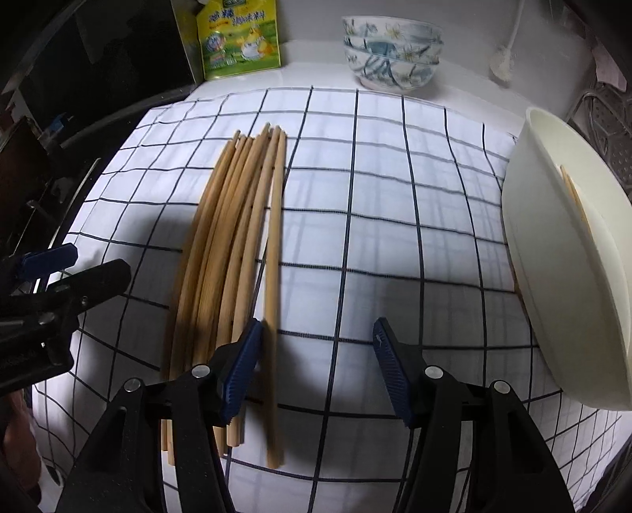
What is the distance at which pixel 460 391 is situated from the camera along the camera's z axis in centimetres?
6.2

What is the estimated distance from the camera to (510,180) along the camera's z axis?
0.441ft

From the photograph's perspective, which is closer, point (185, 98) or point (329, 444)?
point (329, 444)

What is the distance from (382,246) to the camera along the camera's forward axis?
0.468ft

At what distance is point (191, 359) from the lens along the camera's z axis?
0.378 feet

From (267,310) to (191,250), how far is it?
0.06 m

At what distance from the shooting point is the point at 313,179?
16.4cm

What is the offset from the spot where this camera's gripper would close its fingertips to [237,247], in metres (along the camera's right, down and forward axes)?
(-0.049, -0.050, 0.012)

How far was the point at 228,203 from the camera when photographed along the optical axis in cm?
15.5

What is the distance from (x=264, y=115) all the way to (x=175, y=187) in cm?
10.8

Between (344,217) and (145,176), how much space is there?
18.7 centimetres

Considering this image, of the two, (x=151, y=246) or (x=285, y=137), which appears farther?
(x=285, y=137)

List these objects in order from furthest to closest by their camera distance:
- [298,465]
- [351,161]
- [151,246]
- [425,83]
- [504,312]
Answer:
1. [425,83]
2. [351,161]
3. [151,246]
4. [504,312]
5. [298,465]

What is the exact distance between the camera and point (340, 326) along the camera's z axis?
12.4 centimetres

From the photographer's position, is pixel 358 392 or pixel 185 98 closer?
pixel 358 392

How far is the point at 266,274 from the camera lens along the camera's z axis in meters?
0.13

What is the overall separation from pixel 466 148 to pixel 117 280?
29.5 cm

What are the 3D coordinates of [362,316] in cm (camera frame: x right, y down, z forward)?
(2.4, 2.5, 12.6)

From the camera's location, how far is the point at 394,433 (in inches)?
3.92

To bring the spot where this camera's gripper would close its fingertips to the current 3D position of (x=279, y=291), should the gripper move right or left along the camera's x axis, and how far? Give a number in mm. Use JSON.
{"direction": "left", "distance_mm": 22}

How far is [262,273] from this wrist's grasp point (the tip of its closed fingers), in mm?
47

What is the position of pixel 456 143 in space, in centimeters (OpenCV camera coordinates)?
(13.7, -12.4, 18.7)

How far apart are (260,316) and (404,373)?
80 millimetres

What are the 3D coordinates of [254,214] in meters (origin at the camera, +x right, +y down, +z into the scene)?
(-0.040, -0.035, 0.149)

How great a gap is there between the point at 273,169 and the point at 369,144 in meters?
0.08

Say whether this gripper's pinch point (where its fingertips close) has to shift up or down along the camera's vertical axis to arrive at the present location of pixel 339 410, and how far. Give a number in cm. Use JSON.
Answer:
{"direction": "down", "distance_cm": 3.4}

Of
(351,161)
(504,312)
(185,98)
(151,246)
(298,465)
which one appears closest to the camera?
(298,465)
